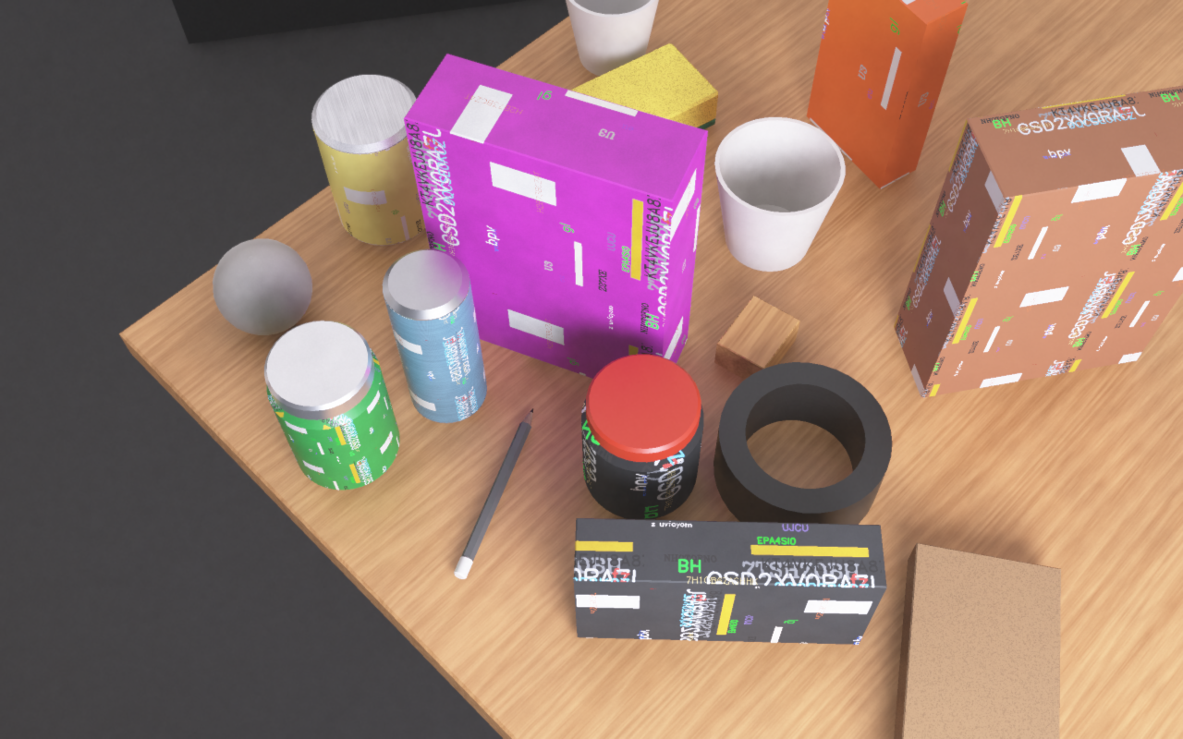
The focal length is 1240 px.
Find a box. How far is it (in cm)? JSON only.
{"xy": [1049, 244], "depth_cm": 72.0}
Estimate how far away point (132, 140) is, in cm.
198.7
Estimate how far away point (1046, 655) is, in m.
0.729
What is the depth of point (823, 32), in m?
0.917
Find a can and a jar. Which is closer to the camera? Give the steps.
Can: at (370, 158), depth ≈ 84.4 cm
Jar: at (332, 404), depth ≈ 73.4 cm
Compare the depths: 73.4 < 84.4
Closer: jar
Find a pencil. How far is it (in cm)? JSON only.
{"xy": [493, 498], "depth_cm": 80.9}
